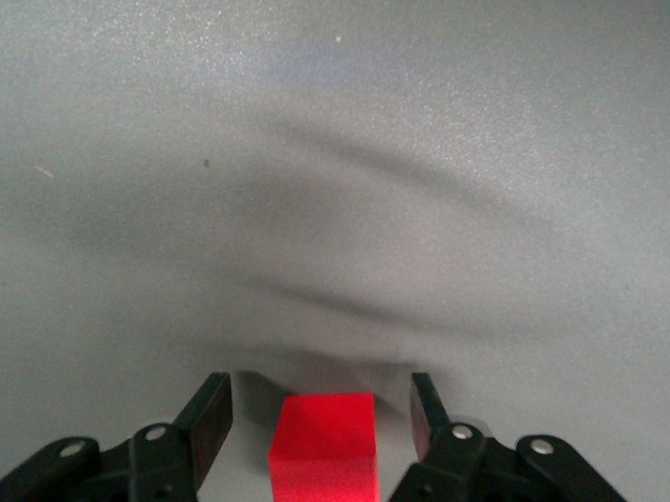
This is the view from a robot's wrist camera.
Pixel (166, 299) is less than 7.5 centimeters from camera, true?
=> no
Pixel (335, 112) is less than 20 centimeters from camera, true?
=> yes
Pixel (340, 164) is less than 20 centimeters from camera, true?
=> yes
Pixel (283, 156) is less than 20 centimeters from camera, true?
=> yes
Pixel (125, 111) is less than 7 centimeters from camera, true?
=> no
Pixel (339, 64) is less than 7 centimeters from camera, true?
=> no
